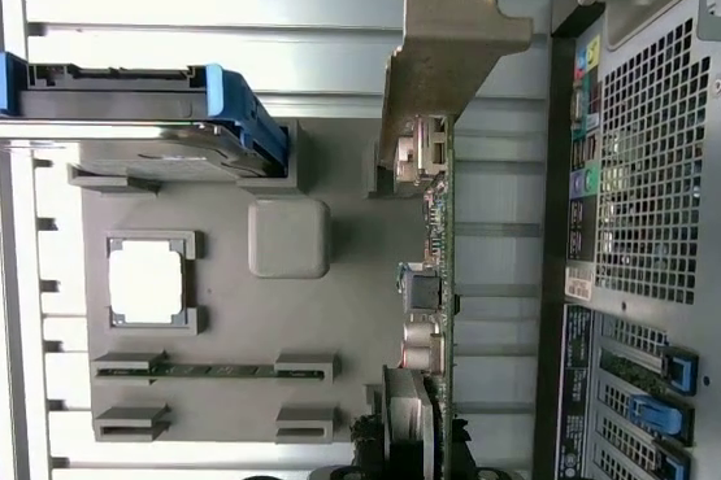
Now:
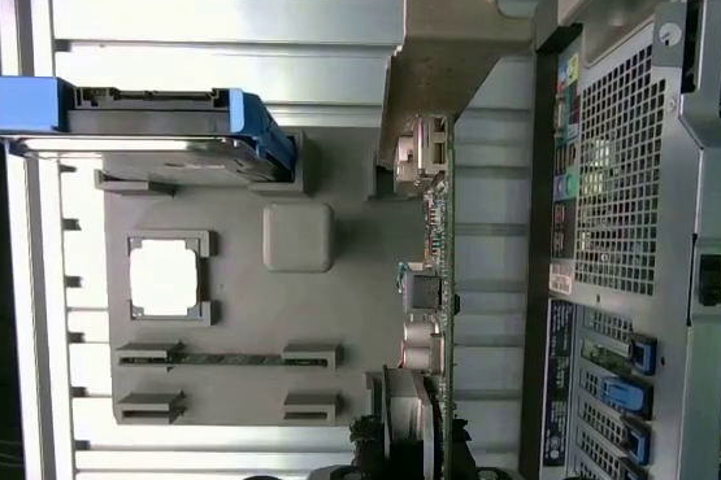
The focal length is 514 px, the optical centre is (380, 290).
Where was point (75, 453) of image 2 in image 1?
[52, 471]
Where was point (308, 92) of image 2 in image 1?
[305, 81]
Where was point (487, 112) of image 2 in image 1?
[498, 102]
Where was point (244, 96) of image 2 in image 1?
[224, 74]
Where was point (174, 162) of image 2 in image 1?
[149, 153]
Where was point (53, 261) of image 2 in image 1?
[28, 263]
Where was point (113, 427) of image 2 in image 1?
[92, 444]
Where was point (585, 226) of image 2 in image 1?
[607, 225]
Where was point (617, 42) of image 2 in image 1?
[646, 21]
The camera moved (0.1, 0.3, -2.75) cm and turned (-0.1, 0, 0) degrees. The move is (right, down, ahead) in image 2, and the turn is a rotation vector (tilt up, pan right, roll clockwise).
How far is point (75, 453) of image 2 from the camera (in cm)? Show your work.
Same point in image 1: (52, 471)
Lens distortion: small
Without the rotation = (52, 471) rotated by (0.1, 0, 0) degrees = (52, 470)
Disparity in x = 52 - 75 = -23 px
Pixels from centre = 52 - 380 = -328 px
Depth = (focal length × move right - pixels from centre × move ahead) / disparity = (514 × 0.1 - (-328) × (-2.75)) / (-23) = (51.4 - 902) / (-23) = -850.6 / (-23) = 37.0 cm
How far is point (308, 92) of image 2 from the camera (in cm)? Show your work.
Same point in image 1: (305, 81)
Lens distortion: small
Without the rotation = (305, 81) rotated by (0.1, 0, 0) degrees = (305, 80)
Disparity in y = 80 - 92 = -12 px
Pixels from centre = 80 - 290 = -210 px
Depth = (focal length × move down - pixels from centre × move ahead) / disparity = (514 × 0.3 - (-210) × (-2.75)) / (-12) = (154.2 - 577.5) / (-12) = -423.3 / (-12) = 35.3 cm
